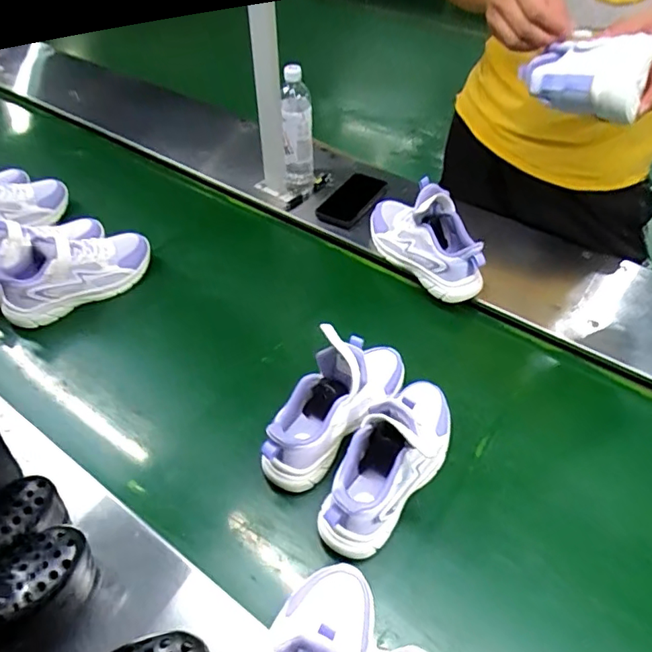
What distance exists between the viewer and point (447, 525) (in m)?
0.636

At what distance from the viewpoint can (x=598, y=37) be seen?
0.552 metres

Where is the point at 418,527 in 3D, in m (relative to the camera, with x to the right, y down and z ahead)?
(0.111, 0.243, 0.634)

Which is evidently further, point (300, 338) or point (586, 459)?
point (300, 338)

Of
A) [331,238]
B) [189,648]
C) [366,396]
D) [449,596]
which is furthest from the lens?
[331,238]

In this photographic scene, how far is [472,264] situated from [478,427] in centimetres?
24.2

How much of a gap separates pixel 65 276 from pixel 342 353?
50.0cm

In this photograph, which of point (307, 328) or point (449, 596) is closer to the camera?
point (449, 596)

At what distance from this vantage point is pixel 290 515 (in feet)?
2.160

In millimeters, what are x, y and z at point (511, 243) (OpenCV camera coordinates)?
(353, -157, 1003)

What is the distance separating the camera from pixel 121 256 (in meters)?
0.897

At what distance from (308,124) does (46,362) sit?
61.4 centimetres

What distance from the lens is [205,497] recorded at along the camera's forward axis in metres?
0.688

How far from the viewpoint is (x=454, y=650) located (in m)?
0.567

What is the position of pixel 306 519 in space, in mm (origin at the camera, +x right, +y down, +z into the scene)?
(-24, 239, 648)

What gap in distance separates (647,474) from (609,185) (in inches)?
18.50

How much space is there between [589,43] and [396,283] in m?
0.444

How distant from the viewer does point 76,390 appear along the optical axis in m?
0.845

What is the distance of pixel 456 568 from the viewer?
60.9 centimetres

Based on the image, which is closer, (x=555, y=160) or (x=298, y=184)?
(x=555, y=160)

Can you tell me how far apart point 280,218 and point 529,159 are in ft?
1.545

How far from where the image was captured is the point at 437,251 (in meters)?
0.806

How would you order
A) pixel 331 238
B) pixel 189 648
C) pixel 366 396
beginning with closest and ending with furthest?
pixel 189 648 < pixel 366 396 < pixel 331 238
